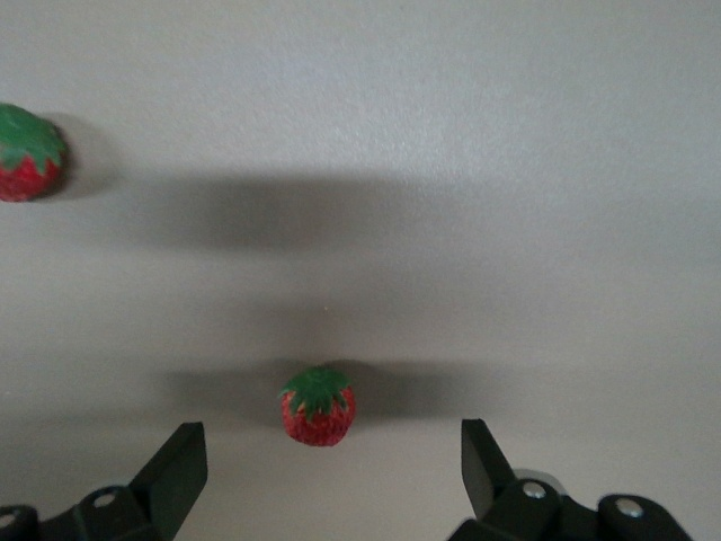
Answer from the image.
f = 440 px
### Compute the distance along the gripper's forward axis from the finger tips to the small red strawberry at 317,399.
~1.6 cm

